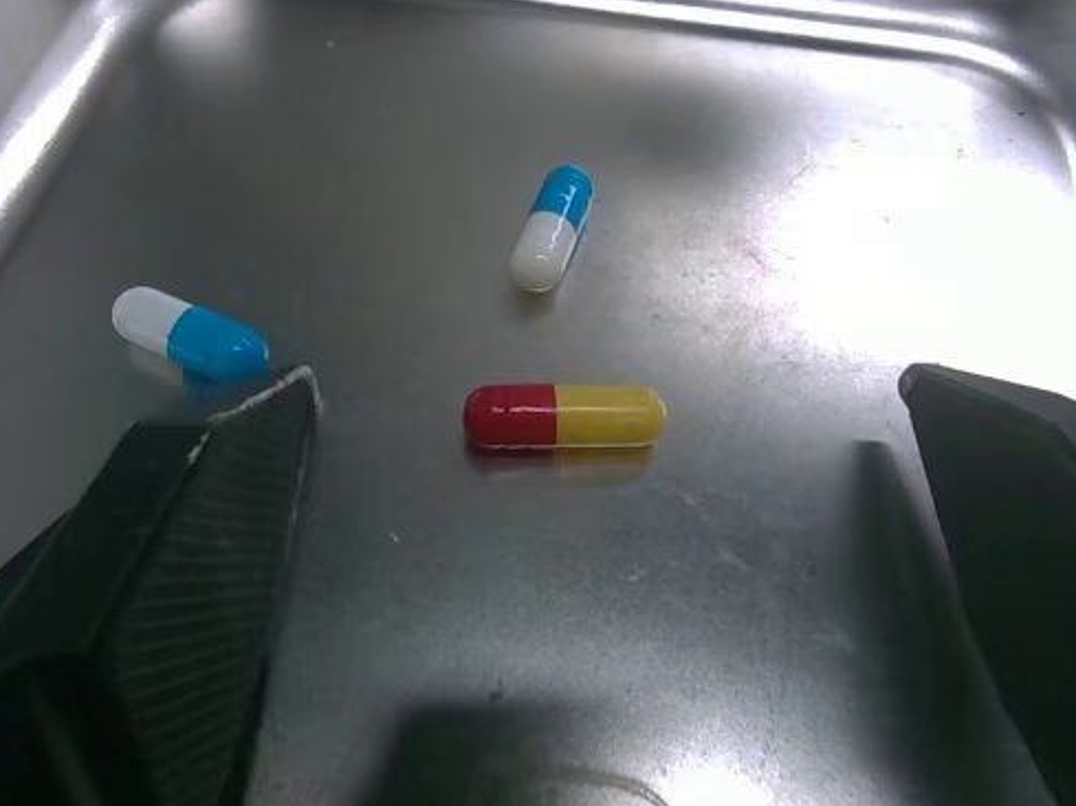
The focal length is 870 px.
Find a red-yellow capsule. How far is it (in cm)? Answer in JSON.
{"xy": [507, 415], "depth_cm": 10.0}
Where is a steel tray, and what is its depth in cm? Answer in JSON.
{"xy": [927, 12], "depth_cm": 14.5}
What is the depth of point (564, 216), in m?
0.118
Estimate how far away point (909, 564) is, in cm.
9.7
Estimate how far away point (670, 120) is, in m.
0.135
